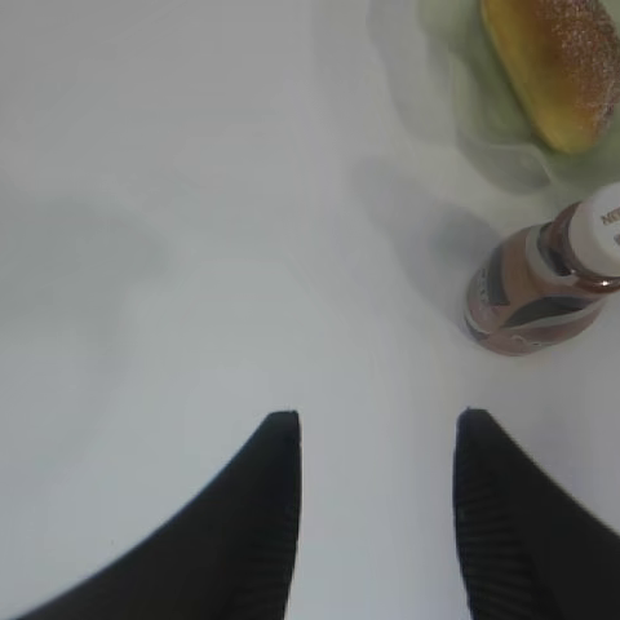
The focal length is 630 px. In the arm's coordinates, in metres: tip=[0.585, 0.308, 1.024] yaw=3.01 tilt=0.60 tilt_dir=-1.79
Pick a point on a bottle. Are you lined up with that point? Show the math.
Bottle: pixel (544, 284)
Where the gripper would land, going straight down: (343, 443)
Error right in the picture: about 0.079 m
Error up in the picture: about 0.067 m
Picture right, in the arm's axes = (cos(yaw), sin(yaw)) = (cos(3.01), sin(3.01)) = (-0.991, 0.131)
Picture up, in the arm's axes = (-sin(yaw), cos(yaw)) = (-0.131, -0.991)
Move = error right * picture right + error up * picture up = 0.079 * (-0.991, 0.131) + 0.067 * (-0.131, -0.991) = (-0.087, -0.056) m
New position = tip + move = (0.585, 0.308) + (-0.087, -0.056) = (0.498, 0.252) m
Distance to move = sqrt((-0.087)^2 + (-0.056)^2) = 0.103 m
Lined up (within 0.02 m)? 0.103 >= 0.02, so no
